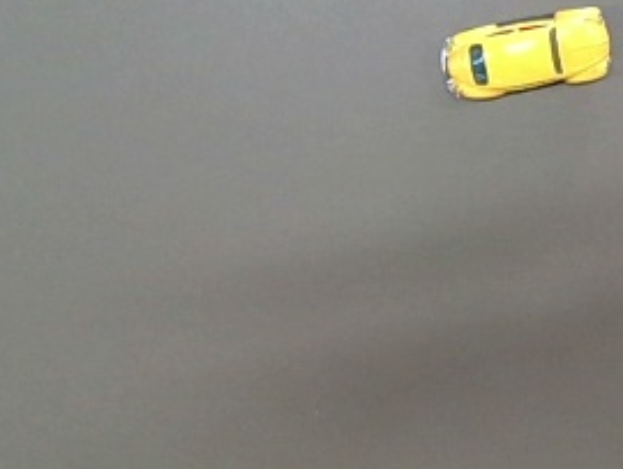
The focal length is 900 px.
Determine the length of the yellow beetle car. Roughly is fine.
11 centimeters
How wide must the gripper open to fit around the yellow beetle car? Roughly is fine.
5 centimeters
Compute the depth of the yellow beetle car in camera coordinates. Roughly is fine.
58 centimeters
